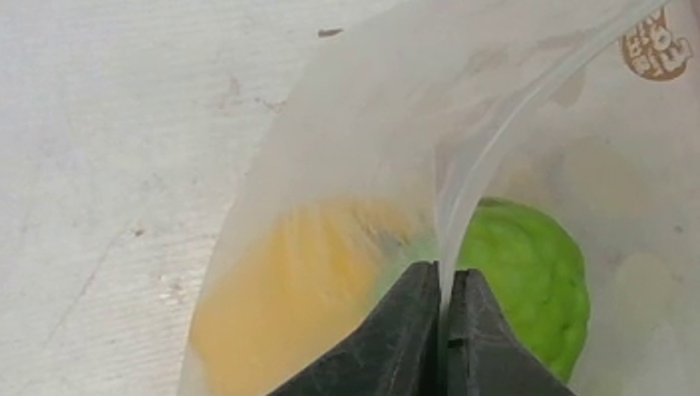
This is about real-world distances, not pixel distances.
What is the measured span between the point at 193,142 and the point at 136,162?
2.6cm

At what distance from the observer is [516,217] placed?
27.0 cm

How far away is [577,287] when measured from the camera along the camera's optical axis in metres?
0.264

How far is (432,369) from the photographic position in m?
0.109

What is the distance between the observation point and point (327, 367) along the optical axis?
9.8cm

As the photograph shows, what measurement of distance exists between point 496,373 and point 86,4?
14.33 inches

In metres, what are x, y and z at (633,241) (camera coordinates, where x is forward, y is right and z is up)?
(0.380, 0.130, -0.020)

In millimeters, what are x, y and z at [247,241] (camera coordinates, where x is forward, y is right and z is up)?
(385, -43, -19)

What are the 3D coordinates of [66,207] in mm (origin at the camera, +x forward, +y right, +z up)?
(395, -121, -4)

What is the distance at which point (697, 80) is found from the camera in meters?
0.394

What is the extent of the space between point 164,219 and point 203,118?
4.9 centimetres

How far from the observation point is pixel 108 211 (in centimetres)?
39.3

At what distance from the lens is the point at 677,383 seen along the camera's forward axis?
366 mm

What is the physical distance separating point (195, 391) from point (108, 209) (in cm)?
8.8

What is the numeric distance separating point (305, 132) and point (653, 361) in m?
0.186

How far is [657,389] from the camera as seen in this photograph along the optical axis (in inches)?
14.41

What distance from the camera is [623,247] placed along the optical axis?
0.380m

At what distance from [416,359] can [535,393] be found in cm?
1.7
